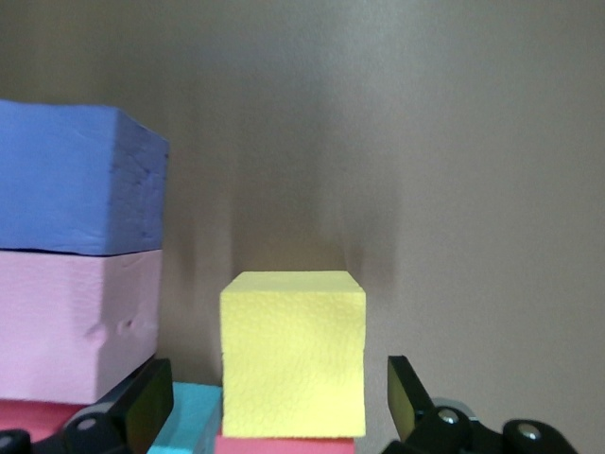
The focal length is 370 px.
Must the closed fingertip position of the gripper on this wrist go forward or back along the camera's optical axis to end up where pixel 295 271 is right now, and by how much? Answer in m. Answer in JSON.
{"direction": "forward", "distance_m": 0.045}

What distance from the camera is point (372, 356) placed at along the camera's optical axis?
0.693 feet

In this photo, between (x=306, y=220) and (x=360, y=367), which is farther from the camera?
(x=306, y=220)

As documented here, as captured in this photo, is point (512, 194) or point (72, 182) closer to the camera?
point (72, 182)

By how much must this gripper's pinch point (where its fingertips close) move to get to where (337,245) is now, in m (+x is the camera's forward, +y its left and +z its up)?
(0.046, -0.030, 0.050)

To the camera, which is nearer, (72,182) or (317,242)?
(72,182)

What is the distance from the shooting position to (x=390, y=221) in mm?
210

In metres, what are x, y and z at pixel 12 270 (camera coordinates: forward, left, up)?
(0.145, 0.117, -0.017)

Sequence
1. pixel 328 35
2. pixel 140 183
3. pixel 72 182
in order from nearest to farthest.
1. pixel 72 182
2. pixel 140 183
3. pixel 328 35

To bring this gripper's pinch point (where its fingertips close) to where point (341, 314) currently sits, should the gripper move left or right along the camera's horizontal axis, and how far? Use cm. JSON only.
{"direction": "right", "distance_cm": 2.6}

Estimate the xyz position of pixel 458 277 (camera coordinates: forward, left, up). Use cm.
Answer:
(21.1, -8.9, -2.8)

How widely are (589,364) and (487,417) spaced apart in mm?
68

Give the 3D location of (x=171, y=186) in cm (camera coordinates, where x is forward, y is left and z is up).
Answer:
(20.9, 7.6, 2.4)

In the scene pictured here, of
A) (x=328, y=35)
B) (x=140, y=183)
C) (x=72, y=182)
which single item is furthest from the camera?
(x=328, y=35)

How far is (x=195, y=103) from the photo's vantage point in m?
0.209

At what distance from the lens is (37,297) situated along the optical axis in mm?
145

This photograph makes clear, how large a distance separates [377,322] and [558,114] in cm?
16.0

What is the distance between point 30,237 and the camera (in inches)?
5.77

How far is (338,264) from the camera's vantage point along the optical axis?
0.210 m

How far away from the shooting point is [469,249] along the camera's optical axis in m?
0.211

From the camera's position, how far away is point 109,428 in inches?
3.95

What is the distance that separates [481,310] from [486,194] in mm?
68

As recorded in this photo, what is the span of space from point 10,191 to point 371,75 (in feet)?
0.606

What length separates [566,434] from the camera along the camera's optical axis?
213 millimetres

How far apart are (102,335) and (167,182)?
9.1 centimetres

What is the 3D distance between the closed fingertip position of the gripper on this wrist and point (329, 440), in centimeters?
4.2

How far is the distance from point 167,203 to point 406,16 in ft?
0.574
